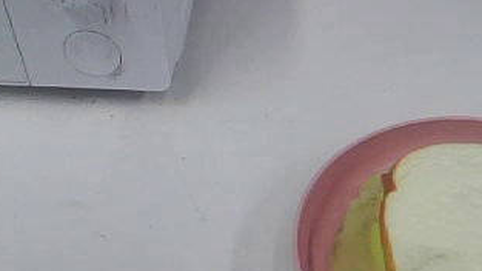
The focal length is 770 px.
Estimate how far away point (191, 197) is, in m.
0.483
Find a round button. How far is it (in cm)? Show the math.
Location: (91, 53)
Edge pixels: (65, 53), (119, 53)
Size in the image = 119 - 65 = 54 px
Physical size ≈ 3.5 cm
Depth = focal length × physical size / size in the image = 770 × 3.5 / 54 = 49.9 cm
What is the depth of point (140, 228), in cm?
46.5
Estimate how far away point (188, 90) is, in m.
0.548
